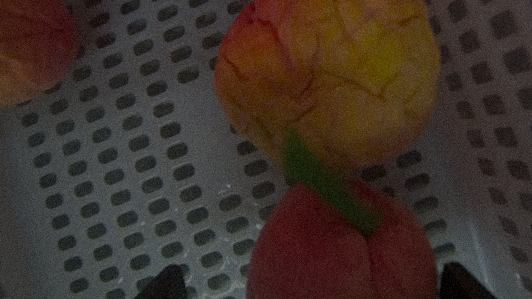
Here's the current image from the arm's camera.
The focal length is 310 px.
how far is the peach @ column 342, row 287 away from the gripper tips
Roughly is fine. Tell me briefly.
It measures 0.02 meters.
